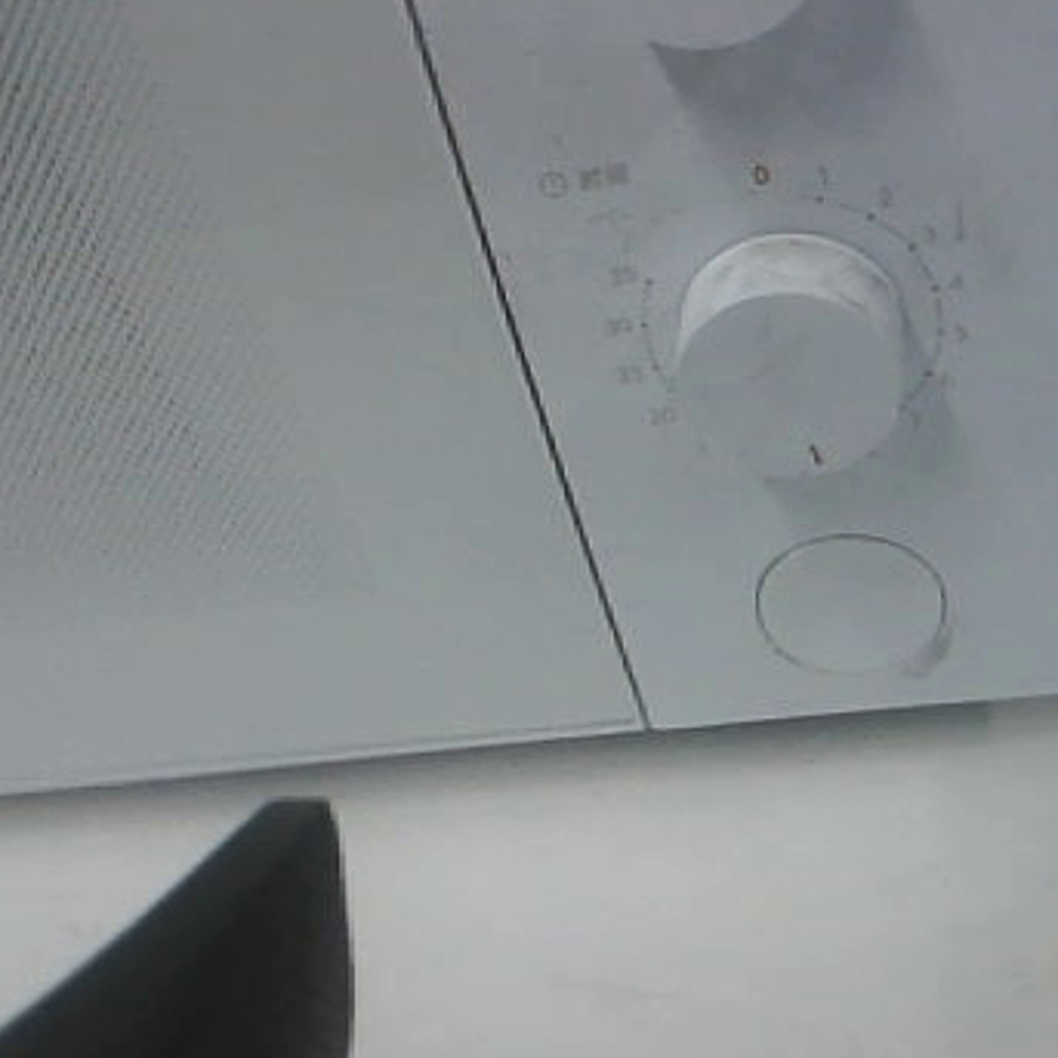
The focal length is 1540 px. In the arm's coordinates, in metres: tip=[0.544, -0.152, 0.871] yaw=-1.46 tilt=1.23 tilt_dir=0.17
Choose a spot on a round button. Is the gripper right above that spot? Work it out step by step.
Round button: at (855, 599)
Going straight down, the gripper lands: below the picture
Offset right in the picture ≈ 0.020 m
Offset up in the picture ≈ 0.133 m
Picture right, in the arm's axes = (cos(yaw), sin(yaw)) = (cos(-1.46), sin(-1.46)) = (0.111, -0.994)
Picture up, in the arm's axes = (-sin(yaw), cos(yaw)) = (0.994, 0.111)
Move = offset right × picture right + offset up × picture up = 0.020 × (0.111, -0.994) + 0.133 × (0.994, 0.111) = (0.134, -0.005) m
Goal = tip + move = (0.544, -0.152) + (0.134, -0.005) = (0.678, -0.157) m
Length of the move = √(0.134² + (-0.005)²) = 0.134 m
Lined up (within 0.02 m)? 0.134 ≥ 0.02, so no
